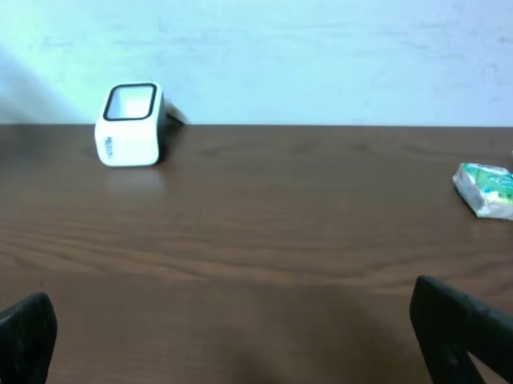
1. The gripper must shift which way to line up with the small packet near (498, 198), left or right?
right
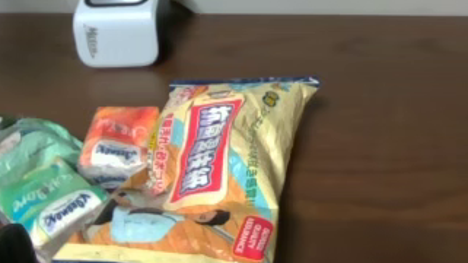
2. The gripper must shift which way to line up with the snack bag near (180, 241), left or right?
left
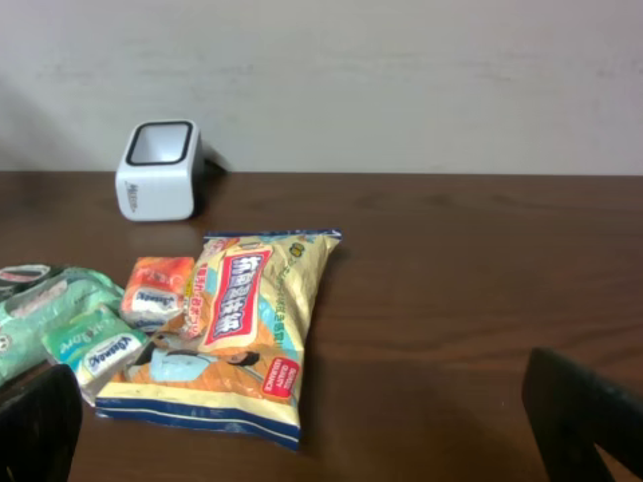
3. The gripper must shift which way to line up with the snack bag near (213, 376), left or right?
left
